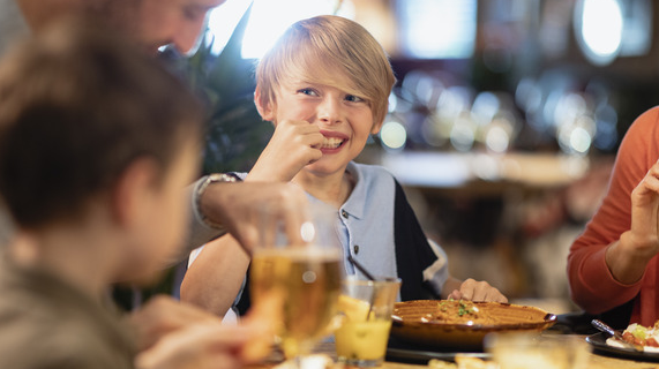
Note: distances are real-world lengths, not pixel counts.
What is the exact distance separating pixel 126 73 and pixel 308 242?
0.33m

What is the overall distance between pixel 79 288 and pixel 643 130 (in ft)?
5.61

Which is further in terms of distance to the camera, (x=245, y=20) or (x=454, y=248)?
(x=454, y=248)

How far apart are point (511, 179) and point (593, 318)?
505 cm

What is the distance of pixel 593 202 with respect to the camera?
618 centimetres

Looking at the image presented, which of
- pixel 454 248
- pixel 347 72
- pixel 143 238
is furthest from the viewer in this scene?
pixel 454 248

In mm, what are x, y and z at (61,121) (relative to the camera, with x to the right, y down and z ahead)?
(-227, -53, 764)

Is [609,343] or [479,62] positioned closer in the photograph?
[609,343]

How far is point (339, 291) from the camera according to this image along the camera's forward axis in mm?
1152

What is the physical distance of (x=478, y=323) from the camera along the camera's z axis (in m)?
1.43

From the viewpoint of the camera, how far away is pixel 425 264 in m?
2.12

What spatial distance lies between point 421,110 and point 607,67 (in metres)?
3.41

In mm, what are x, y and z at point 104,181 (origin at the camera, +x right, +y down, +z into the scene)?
(-196, -2, 788)

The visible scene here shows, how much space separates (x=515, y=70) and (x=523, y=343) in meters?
11.3

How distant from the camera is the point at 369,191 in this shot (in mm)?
2132

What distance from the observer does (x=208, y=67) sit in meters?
2.58

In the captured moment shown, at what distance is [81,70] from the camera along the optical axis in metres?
0.77

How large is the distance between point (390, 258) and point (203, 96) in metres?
0.73

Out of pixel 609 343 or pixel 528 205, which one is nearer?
pixel 609 343

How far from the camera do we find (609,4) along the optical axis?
12.3 metres

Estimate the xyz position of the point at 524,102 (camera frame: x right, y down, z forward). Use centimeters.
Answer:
(243, -103, 1151)

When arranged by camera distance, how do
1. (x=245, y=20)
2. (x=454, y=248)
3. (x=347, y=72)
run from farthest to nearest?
1. (x=454, y=248)
2. (x=245, y=20)
3. (x=347, y=72)

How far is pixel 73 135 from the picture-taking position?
30.1 inches
